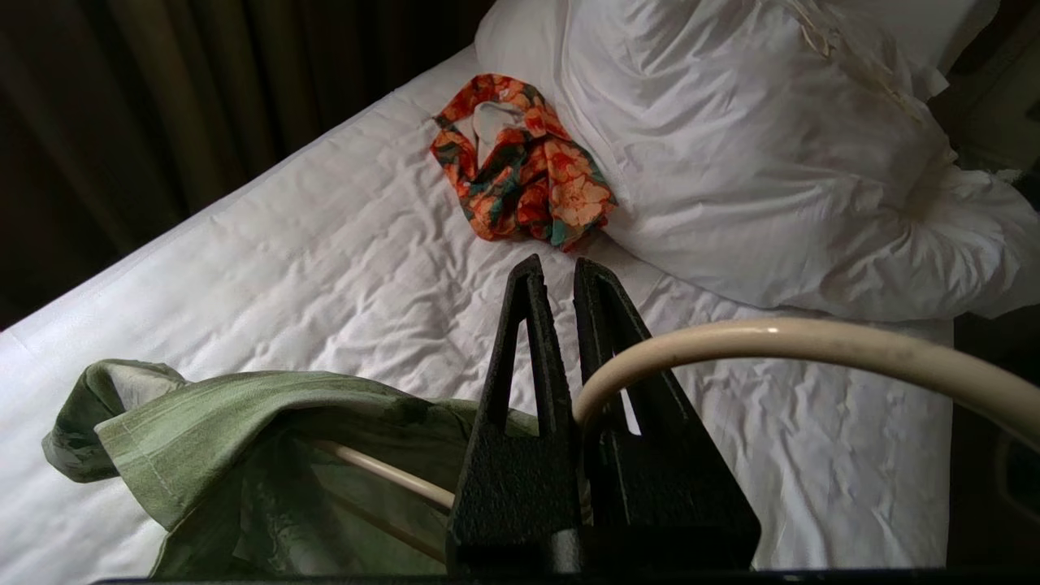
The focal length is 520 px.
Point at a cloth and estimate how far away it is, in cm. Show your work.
Position in the image: (525, 177)
Edge pixels: (460, 204), (566, 133)
Size in the image = √((566 - 460)² + (204 - 133)²) = 128 px
Real size ≈ 22.4 cm
Distance from the camera = focal length × real size / size in the image = 520 × 22.4 / 128 = 91.0 cm
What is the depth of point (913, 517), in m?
0.663
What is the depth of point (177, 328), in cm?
69.5
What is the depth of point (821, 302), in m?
0.822
